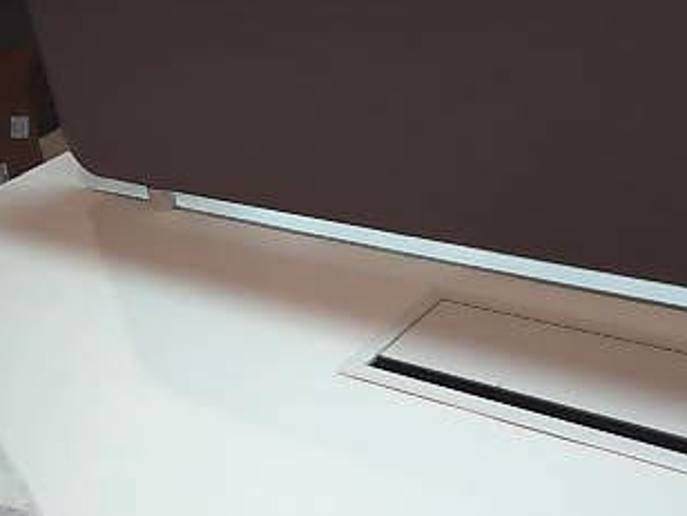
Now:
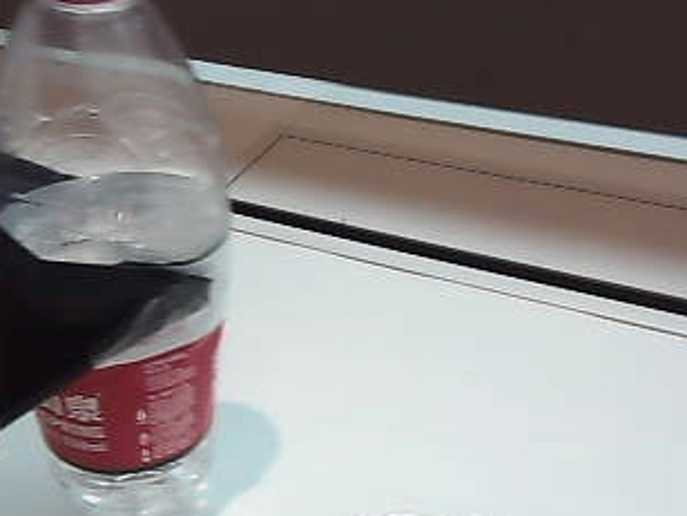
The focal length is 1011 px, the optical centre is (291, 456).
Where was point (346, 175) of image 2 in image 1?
[503, 340]
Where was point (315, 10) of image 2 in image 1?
[479, 186]
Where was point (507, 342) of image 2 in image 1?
out of view
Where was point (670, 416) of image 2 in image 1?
out of view
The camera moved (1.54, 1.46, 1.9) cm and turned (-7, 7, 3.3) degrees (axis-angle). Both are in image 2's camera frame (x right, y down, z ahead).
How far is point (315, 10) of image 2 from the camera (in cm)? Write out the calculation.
Match in image 1: (479, 186)
Lens distortion: small
With the camera's turn undone = (479, 186) rotated by (7, -7, -3.3) degrees = (339, 46)
Parallax in y = 46 - 10 = 36 px
Pixels from centre = 46 - 456 = -410 px
Depth = (focal length * move down - pixels from centre * move ahead) / parallax = (1011 * 1.46 - (-410) * 1.9) / 36 = (1476.06 - (-779)) / 36 = 2255.06 / 36 = 62.6 cm
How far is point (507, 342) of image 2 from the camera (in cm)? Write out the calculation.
Match in image 1: out of view, so can't triangulate
Depth: about 49.7 cm
